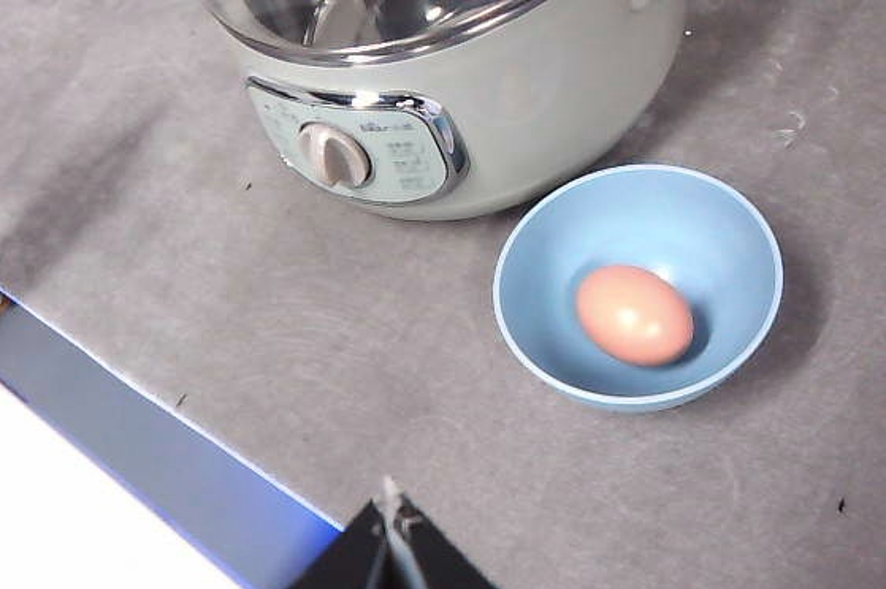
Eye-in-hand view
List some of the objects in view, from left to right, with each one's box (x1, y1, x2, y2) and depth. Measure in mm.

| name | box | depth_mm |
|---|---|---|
| electric cooking pot | [208, 0, 685, 220] | 323 |
| blue bowl | [495, 165, 783, 412] | 347 |
| brown egg | [577, 266, 694, 366] | 332 |

